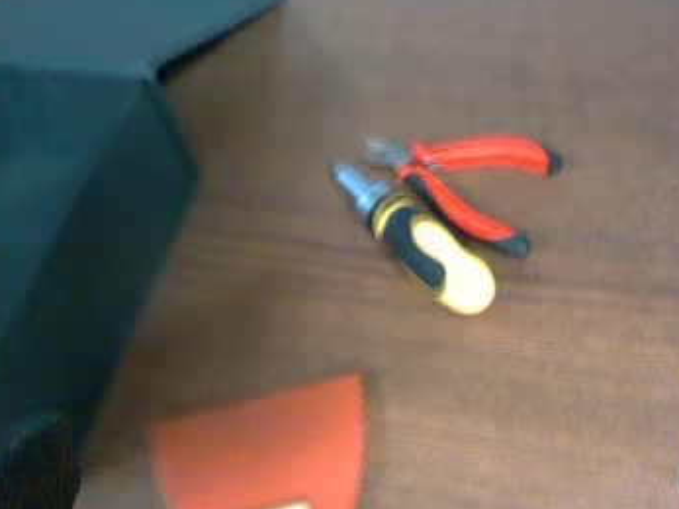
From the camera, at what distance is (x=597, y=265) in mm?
312

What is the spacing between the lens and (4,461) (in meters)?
0.082

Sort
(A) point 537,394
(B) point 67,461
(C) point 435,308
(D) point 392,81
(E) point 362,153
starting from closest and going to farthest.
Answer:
(B) point 67,461 → (A) point 537,394 → (C) point 435,308 → (E) point 362,153 → (D) point 392,81

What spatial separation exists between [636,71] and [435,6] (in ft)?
0.461

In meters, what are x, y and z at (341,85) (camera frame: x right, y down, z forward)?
(0.002, -0.108, 0.399)

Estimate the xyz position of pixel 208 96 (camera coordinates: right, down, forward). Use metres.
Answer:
(-0.084, -0.102, 0.410)

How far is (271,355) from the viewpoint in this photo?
316mm

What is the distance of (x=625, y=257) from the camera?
313mm

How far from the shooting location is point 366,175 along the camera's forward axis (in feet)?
1.185

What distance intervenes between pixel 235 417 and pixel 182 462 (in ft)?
0.094

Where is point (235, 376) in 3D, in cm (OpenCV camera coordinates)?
(-4.9, 5.8, 31.3)

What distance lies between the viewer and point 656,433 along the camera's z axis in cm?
27.1

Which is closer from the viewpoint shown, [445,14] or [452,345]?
[452,345]

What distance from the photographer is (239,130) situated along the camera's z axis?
39.3 centimetres

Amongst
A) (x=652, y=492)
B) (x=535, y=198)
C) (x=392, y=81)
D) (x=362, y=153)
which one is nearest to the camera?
(x=652, y=492)

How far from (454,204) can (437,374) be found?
0.288 ft

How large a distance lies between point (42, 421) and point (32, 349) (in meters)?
0.192

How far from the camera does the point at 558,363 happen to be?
0.292 meters

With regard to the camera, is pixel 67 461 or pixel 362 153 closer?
pixel 67 461

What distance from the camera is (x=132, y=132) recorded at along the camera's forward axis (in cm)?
30.1

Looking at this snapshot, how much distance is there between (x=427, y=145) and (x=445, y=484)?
0.609ft

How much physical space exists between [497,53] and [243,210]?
0.189 metres

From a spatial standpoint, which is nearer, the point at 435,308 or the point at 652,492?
the point at 652,492
